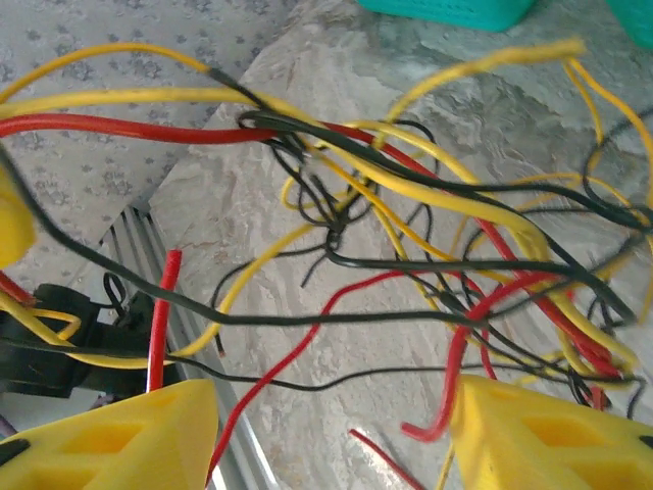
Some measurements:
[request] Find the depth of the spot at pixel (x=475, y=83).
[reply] 0.305 m
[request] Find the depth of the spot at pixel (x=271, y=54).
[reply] 0.537 m
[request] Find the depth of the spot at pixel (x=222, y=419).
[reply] 0.322 m
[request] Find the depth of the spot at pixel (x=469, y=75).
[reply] 0.310 m
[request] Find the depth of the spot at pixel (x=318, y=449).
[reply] 0.262 m
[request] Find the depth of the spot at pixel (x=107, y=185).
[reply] 0.607 m
